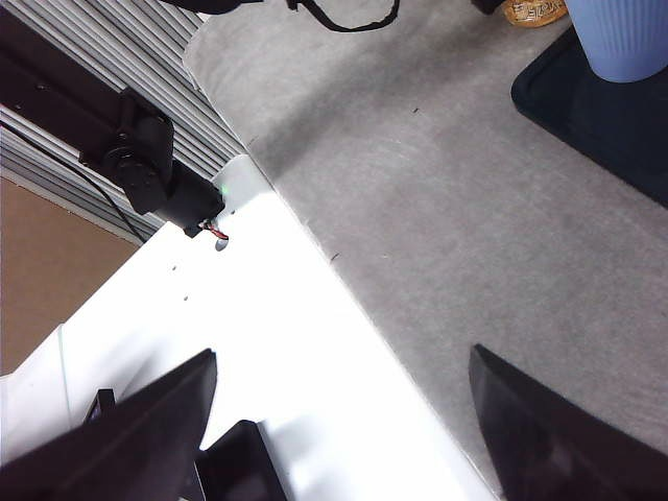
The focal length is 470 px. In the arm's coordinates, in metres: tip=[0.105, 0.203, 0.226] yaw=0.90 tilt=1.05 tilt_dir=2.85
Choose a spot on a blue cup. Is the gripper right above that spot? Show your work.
Blue cup: at (622, 33)
Spot straight below the gripper: (538, 465)
Error right in the image: about 0.114 m
Error up in the image: about 0.228 m
Image right, in the arm's axes = (cos(yaw), sin(yaw)) = (cos(0.90), sin(0.90)) = (0.622, 0.783)
Image up, in the arm's axes = (-sin(yaw), cos(yaw)) = (-0.783, 0.622)
Move = error right * image right + error up * image up = 0.114 * (0.622, 0.783) + 0.228 * (-0.783, 0.622) = (-0.108, 0.231) m
Goal = tip + move = (0.105, 0.203) + (-0.108, 0.231) = (-0.003, 0.434) m
Length of the move = sqrt((-0.108)^2 + 0.231^2) = 0.255 m
Lined up (within 0.02 m)? 0.255 >= 0.02, so no
